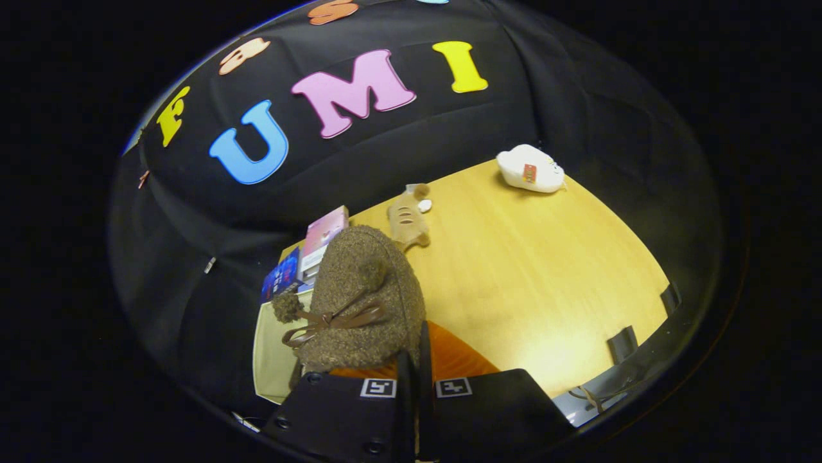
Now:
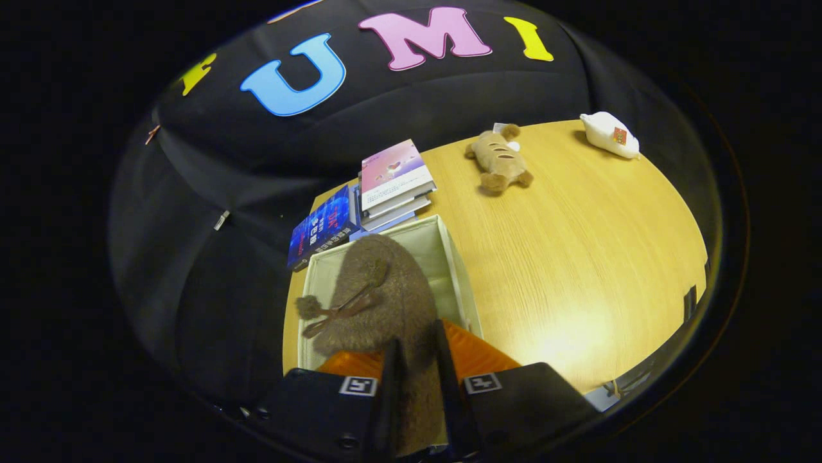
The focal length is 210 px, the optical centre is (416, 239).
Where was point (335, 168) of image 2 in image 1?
[294, 226]
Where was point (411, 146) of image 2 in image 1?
[341, 213]
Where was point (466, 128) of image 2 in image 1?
[397, 185]
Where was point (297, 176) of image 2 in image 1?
[266, 231]
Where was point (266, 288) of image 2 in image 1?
[249, 323]
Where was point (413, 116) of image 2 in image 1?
[349, 179]
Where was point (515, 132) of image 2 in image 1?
[424, 191]
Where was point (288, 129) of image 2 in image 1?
[253, 194]
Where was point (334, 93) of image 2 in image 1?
[281, 164]
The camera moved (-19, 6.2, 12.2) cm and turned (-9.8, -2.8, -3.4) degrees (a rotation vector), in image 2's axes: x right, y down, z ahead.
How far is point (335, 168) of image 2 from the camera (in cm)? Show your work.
Same point in image 1: (294, 226)
Lens distortion: too large to triangulate
Depth ≈ 69.1 cm
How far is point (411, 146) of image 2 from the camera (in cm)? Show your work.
Same point in image 1: (341, 213)
Lens distortion: too large to triangulate
Depth ≈ 49.4 cm
